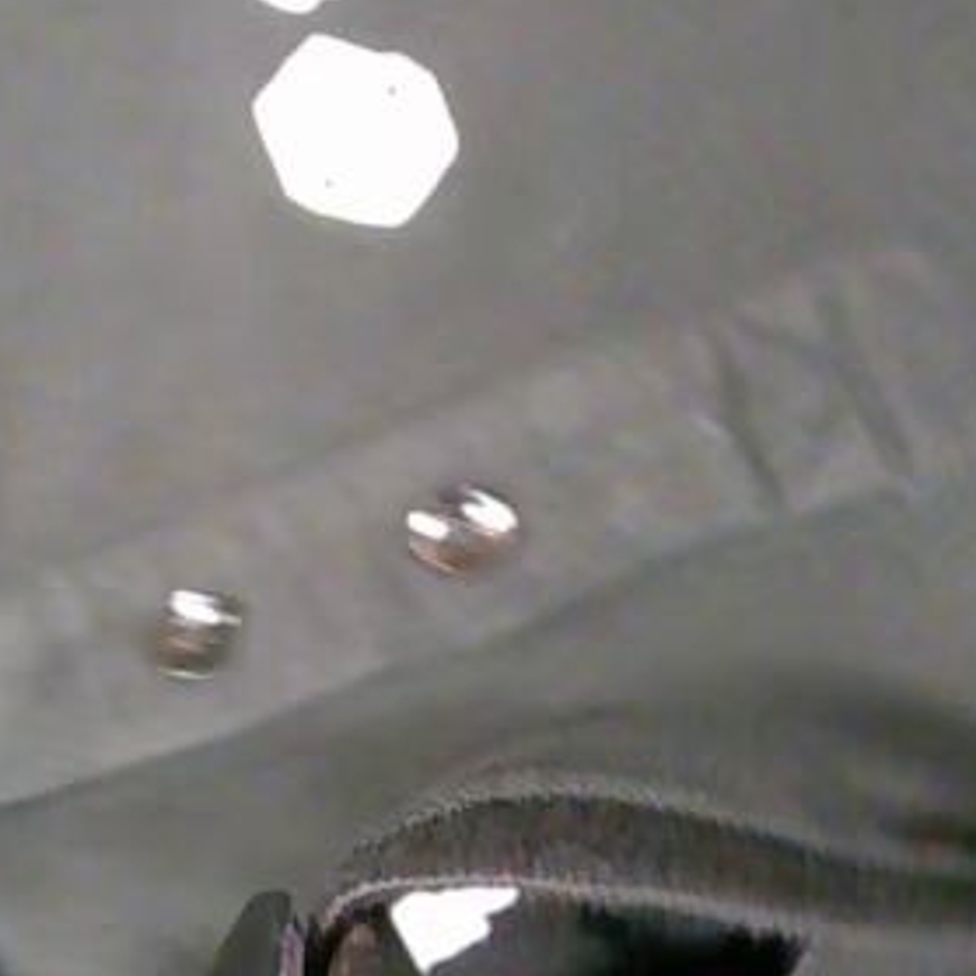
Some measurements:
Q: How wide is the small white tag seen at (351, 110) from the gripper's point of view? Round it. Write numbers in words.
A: Three centimetres.
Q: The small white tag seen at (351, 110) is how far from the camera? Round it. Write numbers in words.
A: Fifteen centimetres.
